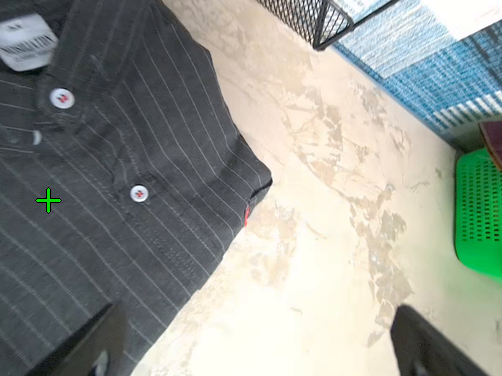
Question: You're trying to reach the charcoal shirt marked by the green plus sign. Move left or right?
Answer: left

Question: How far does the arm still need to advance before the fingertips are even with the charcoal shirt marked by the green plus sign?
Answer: about 7.9 cm

